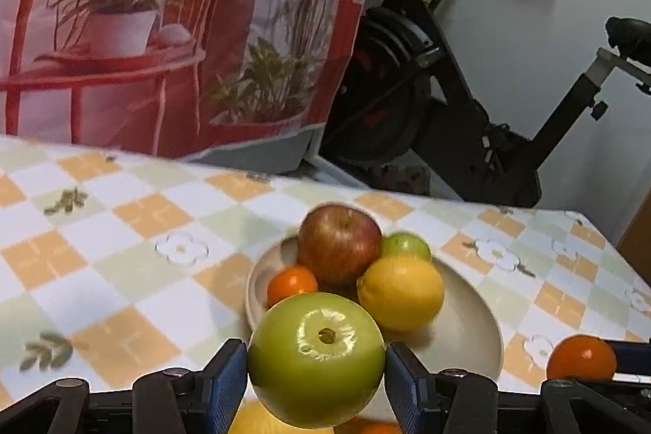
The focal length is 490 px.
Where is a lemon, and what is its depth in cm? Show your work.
Pixel: (401, 290)
Edges: (373, 262), (431, 320)
Size in pixels = √((431 - 373)² + (320 - 262)²) = 82 px
Physical size ≈ 5.9 cm
Depth = focal length · physical size / size in pixels = 490 · 5.9 / 82 = 35.3 cm
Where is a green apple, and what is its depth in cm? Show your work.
Pixel: (317, 349)
Edges: (316, 292), (316, 427)
Size in pixels = 427 - 292 = 135 px
Physical size ≈ 4.2 cm
Depth = focal length · physical size / size in pixels = 490 · 4.2 / 135 = 15.2 cm
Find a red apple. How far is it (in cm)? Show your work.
Pixel: (339, 240)
Edges: (308, 213), (365, 269)
Size in pixels = √((365 - 308)² + (269 - 213)²) = 80 px
Physical size ≈ 6.1 cm
Depth = focal length · physical size / size in pixels = 490 · 6.1 / 80 = 37.4 cm
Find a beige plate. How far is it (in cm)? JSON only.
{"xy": [462, 337], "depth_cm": 37.3}
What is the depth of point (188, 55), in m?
0.931
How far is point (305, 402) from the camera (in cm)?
13.8
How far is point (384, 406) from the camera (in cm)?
30.6
